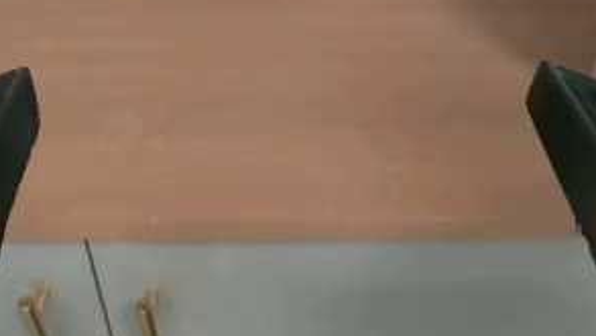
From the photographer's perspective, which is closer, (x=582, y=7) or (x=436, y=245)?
(x=436, y=245)

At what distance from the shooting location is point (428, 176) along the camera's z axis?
1.441 feet

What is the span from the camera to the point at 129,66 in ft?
1.699

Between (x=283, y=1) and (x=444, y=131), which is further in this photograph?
(x=283, y=1)

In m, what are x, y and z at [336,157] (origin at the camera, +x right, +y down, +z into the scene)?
(0.025, -0.008, 0.448)

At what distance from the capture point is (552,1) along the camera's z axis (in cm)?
62.2

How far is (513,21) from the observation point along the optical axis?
1.940 feet

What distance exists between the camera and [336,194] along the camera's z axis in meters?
0.424

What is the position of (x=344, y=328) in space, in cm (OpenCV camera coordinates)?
(3.5, 12.3, 52.5)

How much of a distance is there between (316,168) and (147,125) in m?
0.125

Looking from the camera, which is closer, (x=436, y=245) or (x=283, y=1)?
(x=436, y=245)

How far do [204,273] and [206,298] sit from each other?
33 mm

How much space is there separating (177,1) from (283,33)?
0.367ft

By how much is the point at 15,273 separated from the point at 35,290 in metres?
0.025

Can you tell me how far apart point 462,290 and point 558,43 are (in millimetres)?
227

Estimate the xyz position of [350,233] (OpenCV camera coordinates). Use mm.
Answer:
(31, 39, 412)

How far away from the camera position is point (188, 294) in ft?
1.552

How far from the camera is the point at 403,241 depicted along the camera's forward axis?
16.47 inches

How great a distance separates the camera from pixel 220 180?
428 mm

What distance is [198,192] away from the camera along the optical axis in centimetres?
42.0

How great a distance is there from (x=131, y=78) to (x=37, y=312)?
18.6 centimetres
